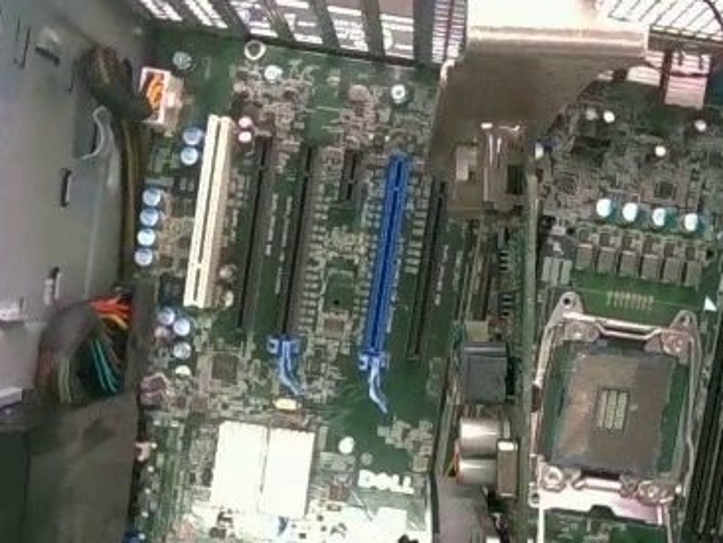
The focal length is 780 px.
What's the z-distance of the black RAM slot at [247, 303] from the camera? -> 0.357 metres.
